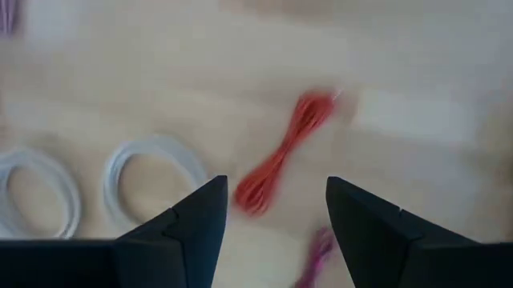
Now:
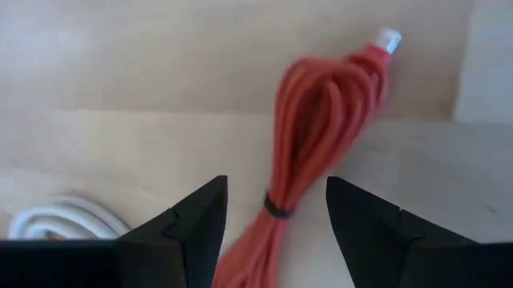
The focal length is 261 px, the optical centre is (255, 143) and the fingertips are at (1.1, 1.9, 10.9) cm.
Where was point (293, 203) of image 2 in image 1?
[294, 146]
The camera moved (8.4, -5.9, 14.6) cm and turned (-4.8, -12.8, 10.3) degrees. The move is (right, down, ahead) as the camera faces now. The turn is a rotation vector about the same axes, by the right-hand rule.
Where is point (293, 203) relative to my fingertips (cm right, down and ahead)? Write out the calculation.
Same point in image 1: (294, 146)
Lens distortion: small
With the camera's turn undone = (294, 146) rotated by (4.8, 12.8, -10.3) degrees = (355, 111)
Shift in y = 111 - 203 = -92 px
Pixels from centre = 111 - 143 = -32 px
Depth = (focal length * move down - pixels from centre * move ahead) / shift = (261 * (-5.9) - (-32) * 14.6) / (-92) = (-1539.9 - (-467.2)) / (-92) = -1072.7 / (-92) = 11.7 cm
Right of the camera = (x - centre x) * depth / focal length = (293 - 255) * 11.7 / 261 = 1.7 cm
Down from the camera = (y - centre y) * depth / focal length = (203 - 143) * 11.7 / 261 = 2.7 cm
Offset = (right, down, depth) - fingertips = (1.7, 2.7, 11.7) - (1.1, 1.9, 10.9) = (0.6, 0.8, 0.8) cm
Between the fingers? maybe
